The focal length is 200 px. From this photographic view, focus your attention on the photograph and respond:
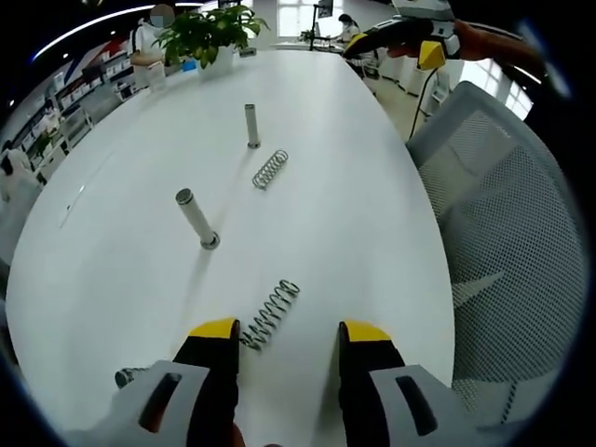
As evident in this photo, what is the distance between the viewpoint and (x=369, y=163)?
218 millimetres

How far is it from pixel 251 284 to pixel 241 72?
2.526 ft

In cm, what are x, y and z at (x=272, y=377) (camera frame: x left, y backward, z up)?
(1.3, -10.3, -9.5)

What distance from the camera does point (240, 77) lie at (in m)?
0.476

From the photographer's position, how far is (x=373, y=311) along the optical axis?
127 mm

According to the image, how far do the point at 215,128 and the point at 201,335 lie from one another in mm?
295

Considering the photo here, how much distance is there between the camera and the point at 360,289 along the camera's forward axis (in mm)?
137

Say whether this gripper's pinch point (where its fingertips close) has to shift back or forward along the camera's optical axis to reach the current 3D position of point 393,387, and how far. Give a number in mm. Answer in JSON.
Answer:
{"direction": "back", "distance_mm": 72}

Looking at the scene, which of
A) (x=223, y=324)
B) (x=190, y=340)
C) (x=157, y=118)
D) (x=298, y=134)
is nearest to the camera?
(x=190, y=340)

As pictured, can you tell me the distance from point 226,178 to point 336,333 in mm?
180

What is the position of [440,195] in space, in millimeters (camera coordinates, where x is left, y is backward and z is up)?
(-208, -219, 53)

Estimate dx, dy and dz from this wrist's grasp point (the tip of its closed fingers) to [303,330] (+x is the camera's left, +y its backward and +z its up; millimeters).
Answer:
(-3, -6, -7)

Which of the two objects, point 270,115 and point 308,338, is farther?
point 270,115

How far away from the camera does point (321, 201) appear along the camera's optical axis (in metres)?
0.182

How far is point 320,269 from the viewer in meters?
0.145

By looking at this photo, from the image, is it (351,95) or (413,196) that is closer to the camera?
(413,196)

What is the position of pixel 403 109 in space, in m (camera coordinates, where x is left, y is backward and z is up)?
(-1.756, -2.318, 1.951)

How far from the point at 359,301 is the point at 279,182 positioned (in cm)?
13.4

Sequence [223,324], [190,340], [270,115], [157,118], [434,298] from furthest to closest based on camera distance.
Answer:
[157,118] → [270,115] → [434,298] → [223,324] → [190,340]

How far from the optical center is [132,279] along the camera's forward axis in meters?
0.133

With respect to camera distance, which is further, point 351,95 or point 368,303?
point 351,95

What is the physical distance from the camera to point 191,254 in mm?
149

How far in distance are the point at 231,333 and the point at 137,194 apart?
21.7cm

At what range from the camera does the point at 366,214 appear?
17.5 cm

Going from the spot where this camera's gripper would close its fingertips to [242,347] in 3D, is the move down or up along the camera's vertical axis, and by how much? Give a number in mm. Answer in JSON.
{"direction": "down", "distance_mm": 19}

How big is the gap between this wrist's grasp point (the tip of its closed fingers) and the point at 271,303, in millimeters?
26

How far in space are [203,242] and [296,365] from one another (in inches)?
4.61
